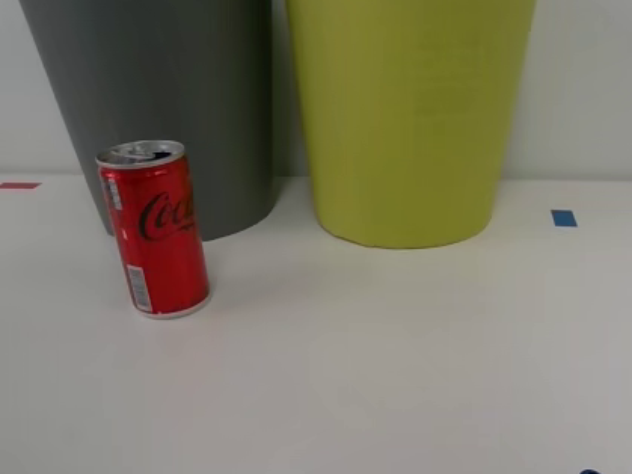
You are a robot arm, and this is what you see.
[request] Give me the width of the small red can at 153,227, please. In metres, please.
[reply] 0.049
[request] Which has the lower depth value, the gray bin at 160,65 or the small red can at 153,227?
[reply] small red can
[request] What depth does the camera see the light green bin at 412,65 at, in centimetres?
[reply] 39.3
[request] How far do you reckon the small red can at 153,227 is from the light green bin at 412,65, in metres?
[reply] 0.199
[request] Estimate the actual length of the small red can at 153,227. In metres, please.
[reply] 0.110
